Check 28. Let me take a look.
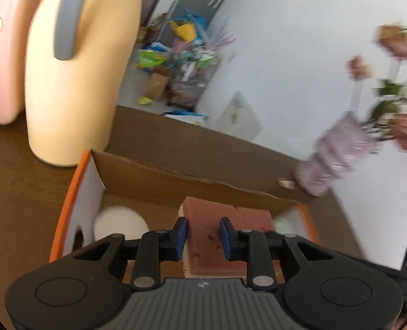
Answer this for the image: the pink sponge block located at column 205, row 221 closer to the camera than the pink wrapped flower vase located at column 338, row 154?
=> yes
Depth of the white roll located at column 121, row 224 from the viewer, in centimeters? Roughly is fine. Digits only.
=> 19
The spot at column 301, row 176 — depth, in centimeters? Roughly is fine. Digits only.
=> 53
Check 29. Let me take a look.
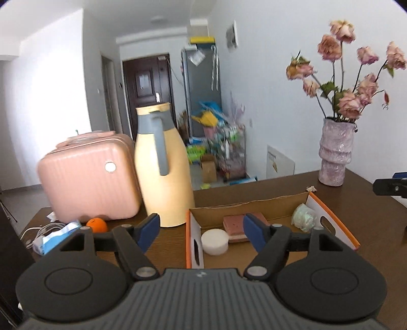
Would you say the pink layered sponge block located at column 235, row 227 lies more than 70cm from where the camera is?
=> no
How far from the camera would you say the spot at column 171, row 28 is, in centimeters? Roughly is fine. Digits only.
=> 341
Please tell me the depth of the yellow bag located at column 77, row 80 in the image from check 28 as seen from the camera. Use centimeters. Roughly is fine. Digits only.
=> 16
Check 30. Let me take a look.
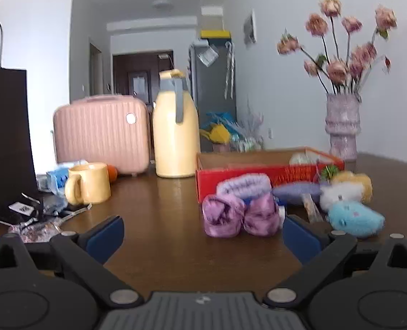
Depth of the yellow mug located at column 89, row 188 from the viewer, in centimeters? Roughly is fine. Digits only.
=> 56
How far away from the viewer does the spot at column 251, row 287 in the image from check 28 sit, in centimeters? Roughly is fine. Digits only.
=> 5
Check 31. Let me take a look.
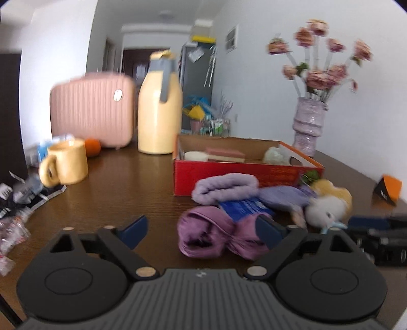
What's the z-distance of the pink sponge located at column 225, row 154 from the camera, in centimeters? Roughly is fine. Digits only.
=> 51
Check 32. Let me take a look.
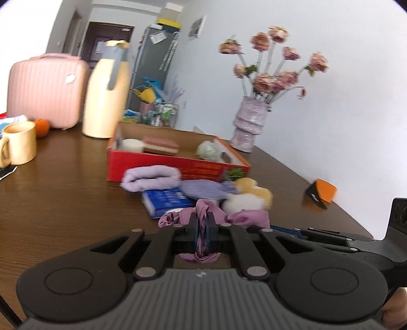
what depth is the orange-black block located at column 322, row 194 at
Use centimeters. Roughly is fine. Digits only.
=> 59
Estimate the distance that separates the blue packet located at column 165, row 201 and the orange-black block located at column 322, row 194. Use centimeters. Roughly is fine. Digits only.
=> 57
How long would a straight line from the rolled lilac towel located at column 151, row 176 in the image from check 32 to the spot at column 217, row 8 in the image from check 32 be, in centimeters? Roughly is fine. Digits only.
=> 218
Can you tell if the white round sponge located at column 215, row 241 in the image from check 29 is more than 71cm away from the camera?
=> no
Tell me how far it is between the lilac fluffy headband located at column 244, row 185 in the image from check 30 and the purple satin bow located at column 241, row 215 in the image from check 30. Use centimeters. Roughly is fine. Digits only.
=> 10
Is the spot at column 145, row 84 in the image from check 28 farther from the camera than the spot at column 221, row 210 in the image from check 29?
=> yes
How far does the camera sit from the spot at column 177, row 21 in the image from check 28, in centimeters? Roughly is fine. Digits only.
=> 208
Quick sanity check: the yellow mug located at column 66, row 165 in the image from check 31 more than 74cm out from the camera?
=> no
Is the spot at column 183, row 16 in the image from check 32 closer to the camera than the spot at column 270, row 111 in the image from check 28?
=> no
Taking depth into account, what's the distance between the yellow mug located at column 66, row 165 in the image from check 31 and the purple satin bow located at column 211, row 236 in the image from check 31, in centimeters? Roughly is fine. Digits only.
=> 33
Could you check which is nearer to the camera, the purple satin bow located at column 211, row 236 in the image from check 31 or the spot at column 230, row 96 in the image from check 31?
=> purple satin bow located at column 211, row 236 in the image from check 31
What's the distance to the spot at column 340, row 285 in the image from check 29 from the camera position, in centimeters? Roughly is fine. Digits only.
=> 4
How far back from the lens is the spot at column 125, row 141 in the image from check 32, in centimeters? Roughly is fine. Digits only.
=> 48
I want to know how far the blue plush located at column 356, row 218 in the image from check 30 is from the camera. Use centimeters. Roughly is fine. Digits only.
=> 34
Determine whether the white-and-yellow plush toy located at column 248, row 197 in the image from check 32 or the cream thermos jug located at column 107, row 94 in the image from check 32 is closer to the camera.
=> white-and-yellow plush toy
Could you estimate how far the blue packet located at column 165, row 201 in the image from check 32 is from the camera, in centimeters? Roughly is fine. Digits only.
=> 31
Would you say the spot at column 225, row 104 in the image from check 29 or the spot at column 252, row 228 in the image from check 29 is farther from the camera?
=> spot at column 225, row 104 in the image from check 29
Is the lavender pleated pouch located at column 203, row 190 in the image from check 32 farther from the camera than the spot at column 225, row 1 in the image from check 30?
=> no
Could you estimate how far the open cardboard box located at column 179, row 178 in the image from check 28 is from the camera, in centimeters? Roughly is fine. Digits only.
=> 24
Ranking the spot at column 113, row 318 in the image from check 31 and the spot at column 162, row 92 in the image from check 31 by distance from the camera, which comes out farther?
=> spot at column 162, row 92 in the image from check 31
